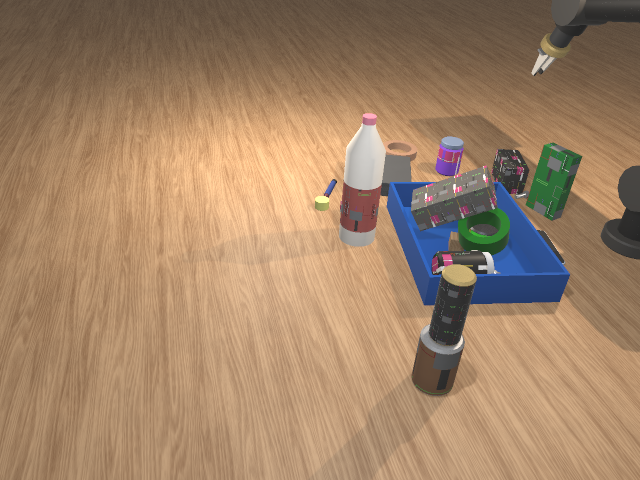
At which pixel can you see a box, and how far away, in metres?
(453, 198), 1.242 metres

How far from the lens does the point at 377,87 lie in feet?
7.47

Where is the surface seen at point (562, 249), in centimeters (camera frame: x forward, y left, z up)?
(135.9, -59.6, -2.3)

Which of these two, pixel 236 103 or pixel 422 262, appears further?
pixel 236 103

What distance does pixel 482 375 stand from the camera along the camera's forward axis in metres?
1.01

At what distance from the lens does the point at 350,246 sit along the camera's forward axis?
4.336ft

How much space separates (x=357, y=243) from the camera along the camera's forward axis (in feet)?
4.32

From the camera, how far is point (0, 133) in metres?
1.73

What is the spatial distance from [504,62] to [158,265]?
2.12 m

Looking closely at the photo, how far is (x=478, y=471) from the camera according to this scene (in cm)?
84.4

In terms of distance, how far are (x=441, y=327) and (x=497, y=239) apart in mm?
416

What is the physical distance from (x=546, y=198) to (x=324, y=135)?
0.74 meters

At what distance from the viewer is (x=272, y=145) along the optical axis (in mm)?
1763

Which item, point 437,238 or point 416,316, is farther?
point 437,238

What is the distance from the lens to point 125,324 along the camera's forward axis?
106.5 cm

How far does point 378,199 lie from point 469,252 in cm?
23.8

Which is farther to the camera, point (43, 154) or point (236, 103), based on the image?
point (236, 103)

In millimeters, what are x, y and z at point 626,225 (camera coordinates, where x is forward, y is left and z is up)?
(1348, -746, 35)
